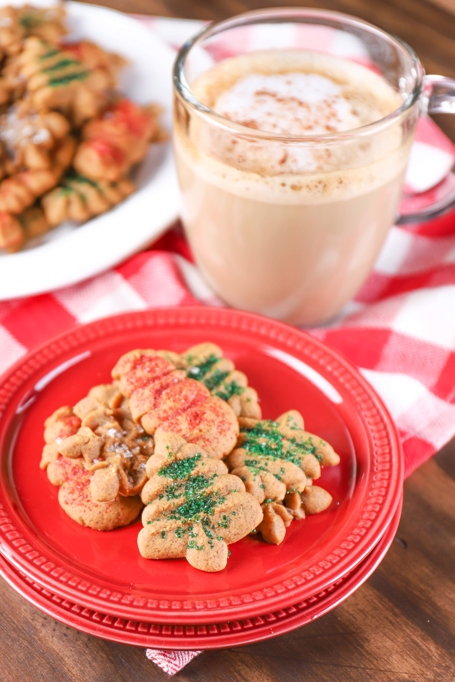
grip width for the tree-shaped cookie seen at x=192, y=505	1.9 inches
